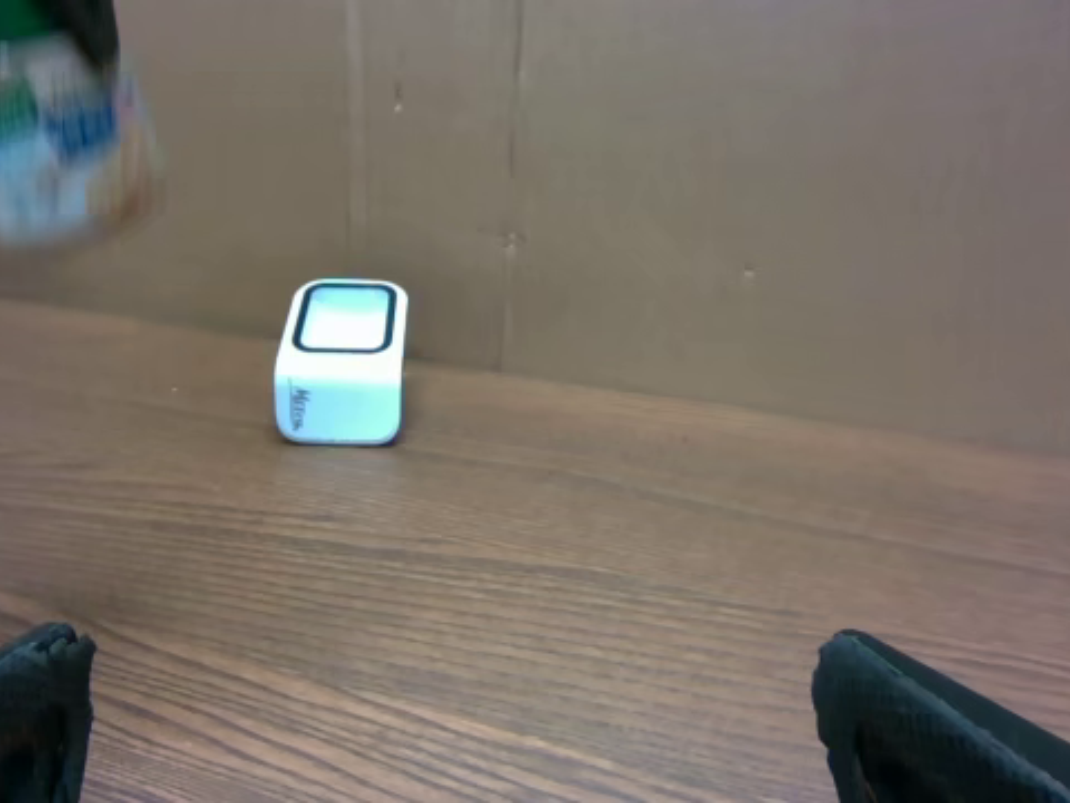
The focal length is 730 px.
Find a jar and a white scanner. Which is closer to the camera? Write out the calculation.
Jar: pixel (27, 101), depth ≈ 22.0 cm
White scanner: pixel (344, 362), depth ≈ 51.0 cm
Depths: 22.0 < 51.0
Answer: jar
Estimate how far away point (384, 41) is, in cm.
57.8
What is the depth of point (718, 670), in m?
0.34
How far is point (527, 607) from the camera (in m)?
0.38
